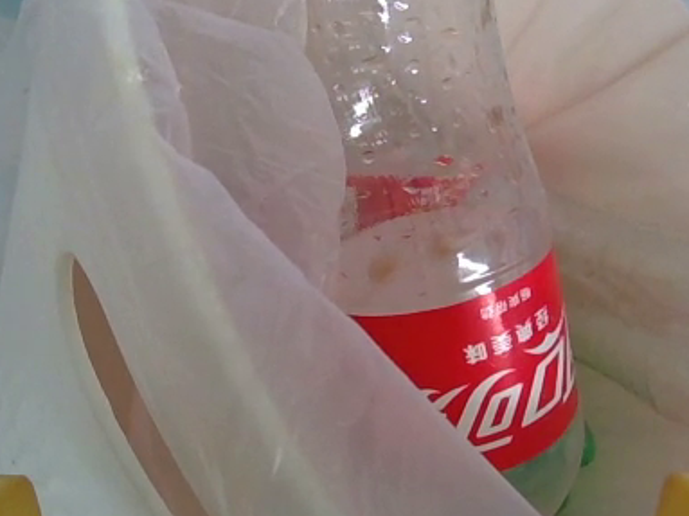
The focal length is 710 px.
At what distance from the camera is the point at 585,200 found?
0.958ft

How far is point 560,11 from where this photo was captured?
0.875 ft

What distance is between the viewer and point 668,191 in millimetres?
269

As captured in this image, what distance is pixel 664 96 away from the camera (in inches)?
10.37

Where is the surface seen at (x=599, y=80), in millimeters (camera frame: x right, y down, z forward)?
(100, -70, 276)

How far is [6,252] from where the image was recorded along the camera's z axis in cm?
34.1

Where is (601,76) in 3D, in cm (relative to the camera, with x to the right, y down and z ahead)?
(10.1, -7.1, 27.5)

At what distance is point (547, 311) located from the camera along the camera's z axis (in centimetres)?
15.9

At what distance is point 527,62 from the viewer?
0.282 meters

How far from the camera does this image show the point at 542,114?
0.965 ft

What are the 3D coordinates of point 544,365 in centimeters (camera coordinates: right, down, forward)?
(4.4, 2.4, 15.6)

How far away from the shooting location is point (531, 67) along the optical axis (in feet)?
0.929
